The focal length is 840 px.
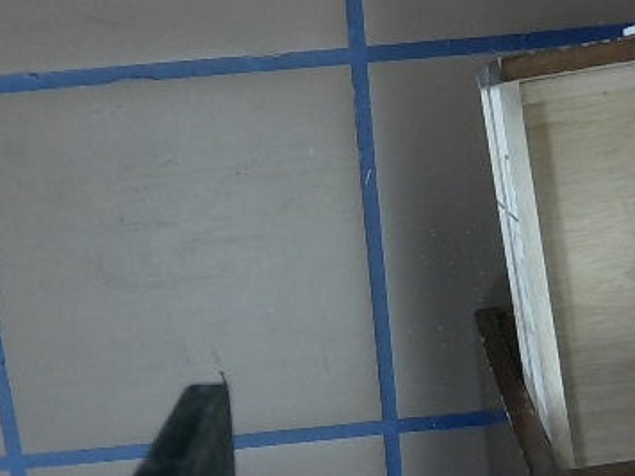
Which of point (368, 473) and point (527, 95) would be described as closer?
point (527, 95)

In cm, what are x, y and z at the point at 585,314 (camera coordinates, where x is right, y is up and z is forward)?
(12.6, -3.7, 38.4)

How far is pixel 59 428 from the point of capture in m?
0.555

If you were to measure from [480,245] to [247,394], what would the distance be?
0.175m

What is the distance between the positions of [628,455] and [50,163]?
36.2 cm

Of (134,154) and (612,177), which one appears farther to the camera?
(134,154)

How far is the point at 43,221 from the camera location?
0.524m

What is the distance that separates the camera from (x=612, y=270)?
0.380 metres

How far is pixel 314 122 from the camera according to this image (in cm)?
49.8

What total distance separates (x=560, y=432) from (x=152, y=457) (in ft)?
0.889

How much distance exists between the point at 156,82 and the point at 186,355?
6.65 inches

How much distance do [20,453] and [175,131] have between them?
0.757 feet

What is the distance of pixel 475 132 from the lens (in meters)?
0.492

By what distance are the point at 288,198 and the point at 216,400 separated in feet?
1.216

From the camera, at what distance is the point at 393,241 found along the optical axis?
20.13 inches

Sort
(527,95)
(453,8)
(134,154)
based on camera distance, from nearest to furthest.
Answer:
(527,95) → (453,8) → (134,154)

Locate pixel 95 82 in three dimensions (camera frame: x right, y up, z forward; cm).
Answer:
(-12.9, 9.1, 50.1)

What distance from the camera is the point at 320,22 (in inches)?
19.03

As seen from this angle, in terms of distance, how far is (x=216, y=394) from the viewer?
0.473 ft

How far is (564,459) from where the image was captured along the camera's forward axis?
0.350m

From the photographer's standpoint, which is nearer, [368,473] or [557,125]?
[557,125]

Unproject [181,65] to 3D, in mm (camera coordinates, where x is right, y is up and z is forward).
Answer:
(-79, 101, 495)

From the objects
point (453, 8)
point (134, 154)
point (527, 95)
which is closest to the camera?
point (527, 95)
